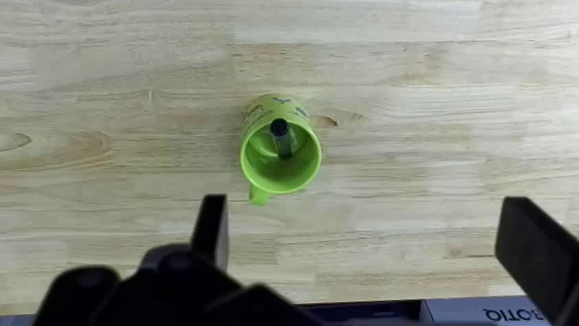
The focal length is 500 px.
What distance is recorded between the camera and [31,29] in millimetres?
542

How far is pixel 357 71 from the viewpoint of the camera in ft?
1.951

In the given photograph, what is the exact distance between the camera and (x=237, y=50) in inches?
22.53

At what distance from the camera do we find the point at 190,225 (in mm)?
664

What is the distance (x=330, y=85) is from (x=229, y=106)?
12.3 cm

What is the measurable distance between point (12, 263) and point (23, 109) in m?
0.222

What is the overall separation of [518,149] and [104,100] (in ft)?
1.701

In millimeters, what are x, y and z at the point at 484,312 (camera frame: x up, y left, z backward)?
(-297, -386, -1022)

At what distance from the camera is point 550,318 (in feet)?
0.448

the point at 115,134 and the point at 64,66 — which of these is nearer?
the point at 64,66

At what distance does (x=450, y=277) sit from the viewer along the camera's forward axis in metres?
0.737

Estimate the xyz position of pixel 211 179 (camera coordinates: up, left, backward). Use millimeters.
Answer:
(-20, 99, -638)

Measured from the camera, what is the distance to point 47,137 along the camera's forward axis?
1.953 ft

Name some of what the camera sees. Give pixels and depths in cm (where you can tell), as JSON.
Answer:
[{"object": "yellow-green cylindrical mug", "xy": [262, 170], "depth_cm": 56.6}, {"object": "pale box", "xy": [458, 315]}, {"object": "slim black marker", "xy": [281, 139], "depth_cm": 53.7}]

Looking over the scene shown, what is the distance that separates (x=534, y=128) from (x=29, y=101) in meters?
0.615

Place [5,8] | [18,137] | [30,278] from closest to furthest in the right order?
[5,8] → [18,137] → [30,278]

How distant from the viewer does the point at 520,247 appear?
0.487 ft

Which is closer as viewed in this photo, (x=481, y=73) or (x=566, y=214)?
(x=481, y=73)
